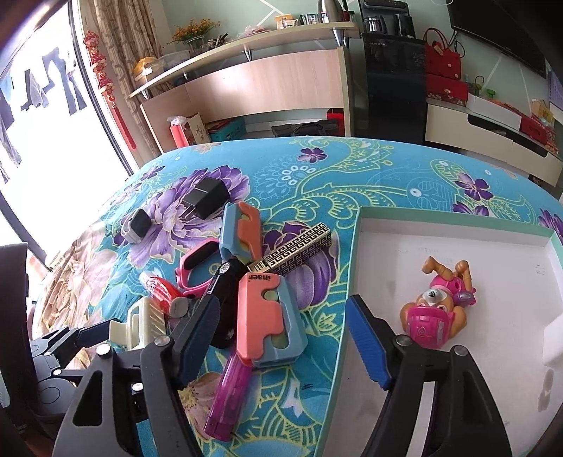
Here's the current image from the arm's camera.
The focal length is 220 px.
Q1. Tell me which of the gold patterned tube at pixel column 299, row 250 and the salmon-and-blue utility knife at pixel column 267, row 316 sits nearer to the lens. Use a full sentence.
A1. From the camera's viewpoint, the closer of the gold patterned tube at pixel column 299, row 250 and the salmon-and-blue utility knife at pixel column 267, row 316 is the salmon-and-blue utility knife.

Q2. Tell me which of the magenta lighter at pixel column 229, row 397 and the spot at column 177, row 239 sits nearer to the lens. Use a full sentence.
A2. From the camera's viewpoint, the closer of the magenta lighter at pixel column 229, row 397 and the spot at column 177, row 239 is the magenta lighter at pixel column 229, row 397.

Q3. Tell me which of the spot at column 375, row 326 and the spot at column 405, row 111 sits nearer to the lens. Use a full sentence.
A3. From the camera's viewpoint, the closer of the spot at column 375, row 326 and the spot at column 405, row 111 is the spot at column 375, row 326.

